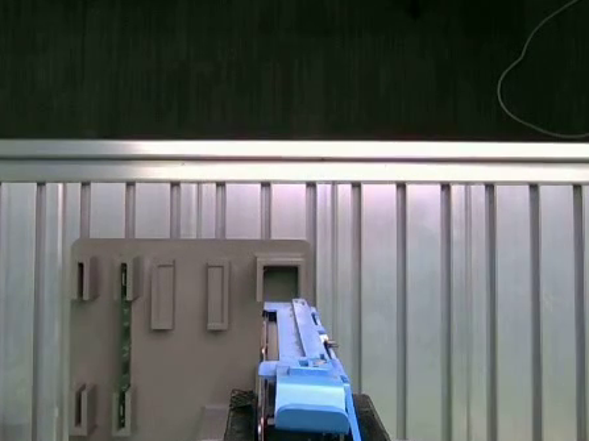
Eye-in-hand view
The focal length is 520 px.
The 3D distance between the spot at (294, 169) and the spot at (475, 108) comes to 0.97 m.
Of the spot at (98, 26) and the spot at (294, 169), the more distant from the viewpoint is the spot at (98, 26).
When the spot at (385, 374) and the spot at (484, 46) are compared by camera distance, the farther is the spot at (484, 46).
